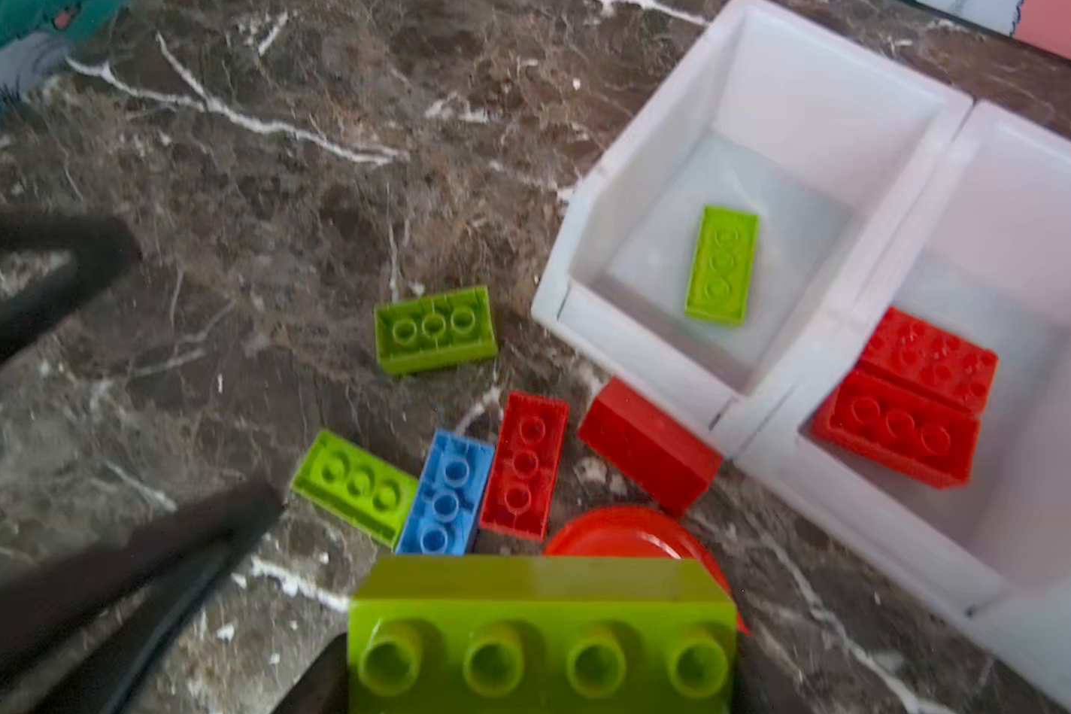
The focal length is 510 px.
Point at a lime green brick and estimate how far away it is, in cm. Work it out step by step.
Pixel: (347, 480)
Opposite edges: (304, 460), (407, 515)
Size in pixels = √((407 − 304)² + (515 − 460)²) = 117 px
Actual size ≈ 6.3 cm
Depth = focal length × actual size ÷ size in pixels = 510 × 6.3 ÷ 117 = 27.5 cm
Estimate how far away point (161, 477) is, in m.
0.281
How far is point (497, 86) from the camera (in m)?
0.349
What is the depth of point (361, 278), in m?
0.311
